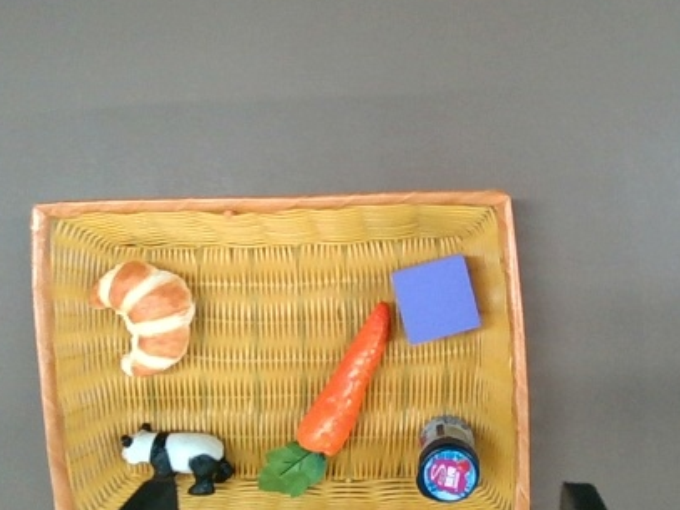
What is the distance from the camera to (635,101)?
0.560 meters

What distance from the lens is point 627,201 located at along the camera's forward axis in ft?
1.838

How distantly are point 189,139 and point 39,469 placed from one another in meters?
0.334

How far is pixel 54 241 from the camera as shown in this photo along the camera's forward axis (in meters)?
0.570

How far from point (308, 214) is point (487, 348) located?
189mm

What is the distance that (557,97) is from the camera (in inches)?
22.38

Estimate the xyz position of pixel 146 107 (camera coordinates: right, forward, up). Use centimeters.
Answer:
(-17.4, 61.1, 13.3)

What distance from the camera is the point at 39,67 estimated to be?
623mm

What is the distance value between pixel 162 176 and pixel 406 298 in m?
0.255

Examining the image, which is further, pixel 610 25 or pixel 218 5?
pixel 218 5

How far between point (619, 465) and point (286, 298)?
1.111 feet

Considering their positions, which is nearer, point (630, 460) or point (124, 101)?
point (630, 460)

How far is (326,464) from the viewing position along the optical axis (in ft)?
1.905

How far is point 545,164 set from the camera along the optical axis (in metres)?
0.569

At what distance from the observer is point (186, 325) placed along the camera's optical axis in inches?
22.57

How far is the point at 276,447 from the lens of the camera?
1.945 ft

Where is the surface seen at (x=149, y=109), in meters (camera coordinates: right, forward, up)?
(-0.171, 0.611, 0.131)

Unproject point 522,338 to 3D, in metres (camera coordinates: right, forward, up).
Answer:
(0.145, 0.503, -0.067)

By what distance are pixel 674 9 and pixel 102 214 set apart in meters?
0.529

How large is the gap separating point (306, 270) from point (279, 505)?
0.206 m

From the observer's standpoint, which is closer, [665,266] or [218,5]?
[665,266]
